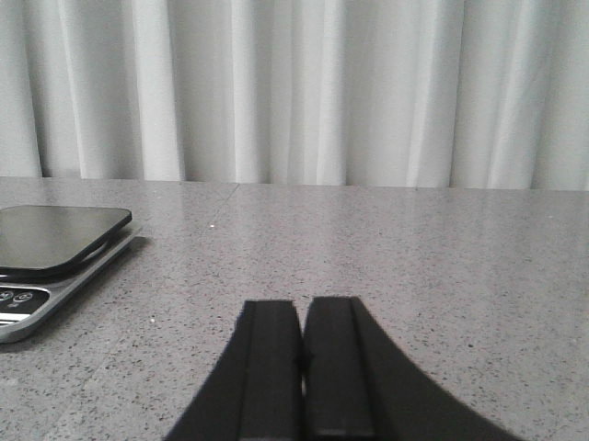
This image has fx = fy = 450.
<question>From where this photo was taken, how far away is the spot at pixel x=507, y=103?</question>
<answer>I'd estimate 66.5 cm.</answer>
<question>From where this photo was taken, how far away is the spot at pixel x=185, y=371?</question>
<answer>I'd estimate 28.1 cm.</answer>
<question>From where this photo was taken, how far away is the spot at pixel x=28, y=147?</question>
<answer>I'd estimate 74.3 cm.</answer>
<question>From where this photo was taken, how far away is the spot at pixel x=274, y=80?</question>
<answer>I'd estimate 70.1 cm.</answer>
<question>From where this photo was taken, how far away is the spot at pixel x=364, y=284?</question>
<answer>I'd estimate 39.5 cm.</answer>
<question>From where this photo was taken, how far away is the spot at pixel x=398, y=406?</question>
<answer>I'd estimate 6.7 cm.</answer>
